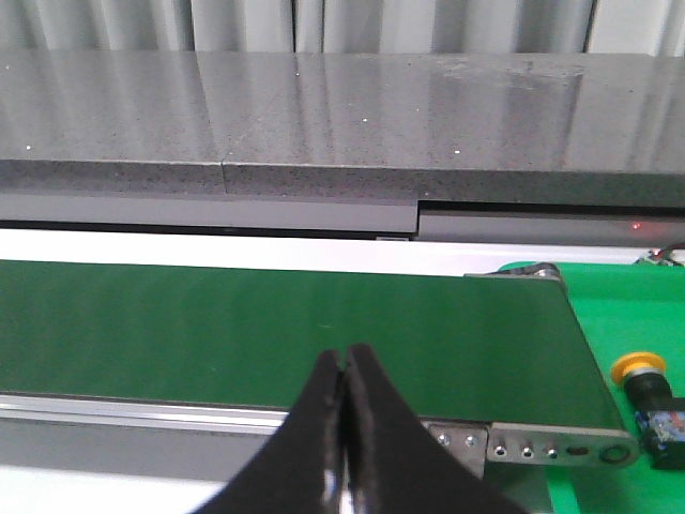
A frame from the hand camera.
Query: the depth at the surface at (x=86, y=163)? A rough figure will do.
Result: Roughly 0.61 meters.
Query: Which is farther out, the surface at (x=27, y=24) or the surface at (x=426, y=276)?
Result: That's the surface at (x=27, y=24).
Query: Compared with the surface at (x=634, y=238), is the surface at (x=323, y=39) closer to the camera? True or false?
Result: False
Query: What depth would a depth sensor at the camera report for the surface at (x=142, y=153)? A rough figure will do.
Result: Roughly 0.62 meters from the viewpoint.
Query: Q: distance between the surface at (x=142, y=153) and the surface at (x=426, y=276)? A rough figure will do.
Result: 0.38 meters or so.
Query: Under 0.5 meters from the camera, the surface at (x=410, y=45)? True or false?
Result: False
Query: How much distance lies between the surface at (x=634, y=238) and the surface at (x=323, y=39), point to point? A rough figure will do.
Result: It's about 0.74 meters.
